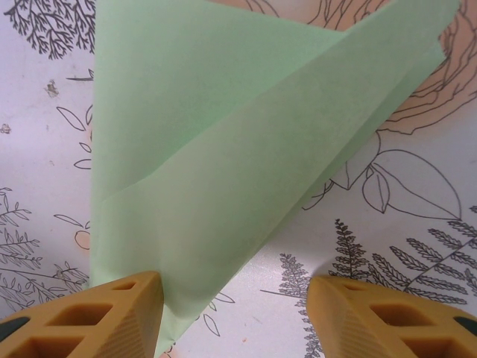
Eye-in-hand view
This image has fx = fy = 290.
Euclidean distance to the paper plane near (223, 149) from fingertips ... 4 centimetres
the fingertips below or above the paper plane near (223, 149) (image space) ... below
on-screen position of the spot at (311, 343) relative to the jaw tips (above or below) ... below
